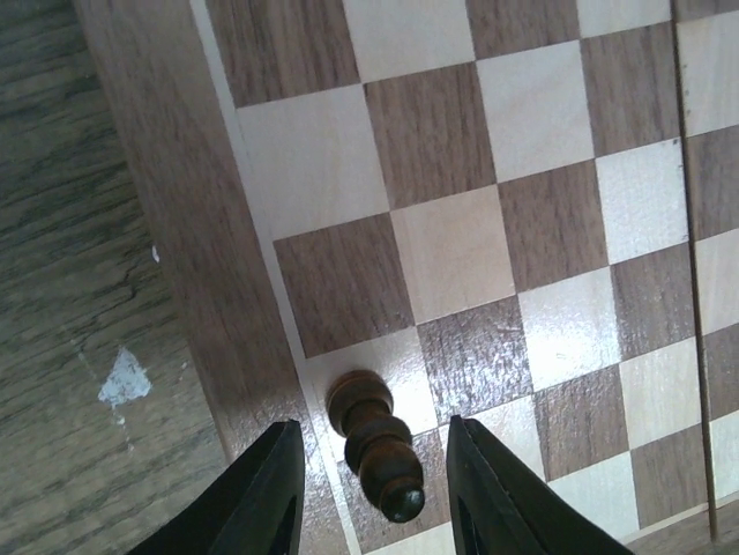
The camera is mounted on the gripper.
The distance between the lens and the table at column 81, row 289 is 0.123 meters.
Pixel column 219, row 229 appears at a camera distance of 0.105 meters.
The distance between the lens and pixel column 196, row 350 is 0.109 meters.
